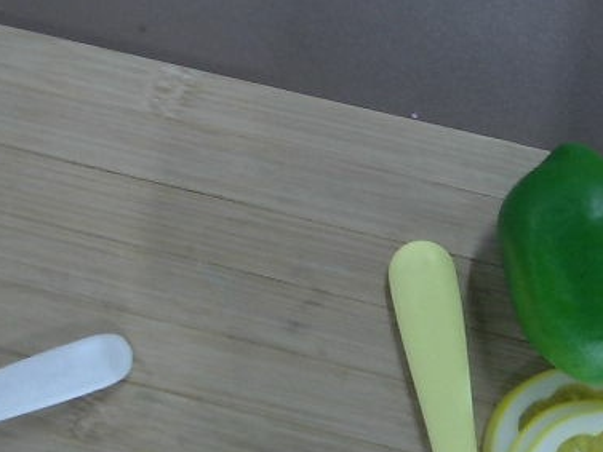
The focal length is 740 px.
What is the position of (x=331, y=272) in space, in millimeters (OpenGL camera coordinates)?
(11, -16, -254)

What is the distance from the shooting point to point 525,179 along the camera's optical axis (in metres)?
0.218

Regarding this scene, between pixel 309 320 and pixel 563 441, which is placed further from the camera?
pixel 309 320

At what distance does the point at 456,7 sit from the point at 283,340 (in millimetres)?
138

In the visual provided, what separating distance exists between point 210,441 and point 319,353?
0.155 feet

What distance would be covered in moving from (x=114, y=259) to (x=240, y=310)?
48 mm

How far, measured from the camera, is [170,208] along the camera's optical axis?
26.1 centimetres

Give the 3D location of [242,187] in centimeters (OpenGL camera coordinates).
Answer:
(-2.0, 1.3, -25.9)

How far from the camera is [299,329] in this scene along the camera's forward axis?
0.254 m

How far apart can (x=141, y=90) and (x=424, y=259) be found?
116 millimetres

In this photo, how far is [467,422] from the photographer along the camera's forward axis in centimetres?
23.7

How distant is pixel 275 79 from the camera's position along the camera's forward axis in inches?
10.87

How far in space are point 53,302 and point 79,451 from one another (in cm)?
5.1

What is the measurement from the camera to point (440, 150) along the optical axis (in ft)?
0.832

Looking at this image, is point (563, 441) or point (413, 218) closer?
point (563, 441)

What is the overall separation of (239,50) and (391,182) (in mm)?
78

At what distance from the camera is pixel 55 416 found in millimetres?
260

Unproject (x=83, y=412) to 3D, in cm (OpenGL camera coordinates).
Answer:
(-7.4, -6.4, -25.9)

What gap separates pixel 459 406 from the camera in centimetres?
23.8

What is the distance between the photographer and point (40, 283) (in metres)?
0.264

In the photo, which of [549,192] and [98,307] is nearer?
[549,192]
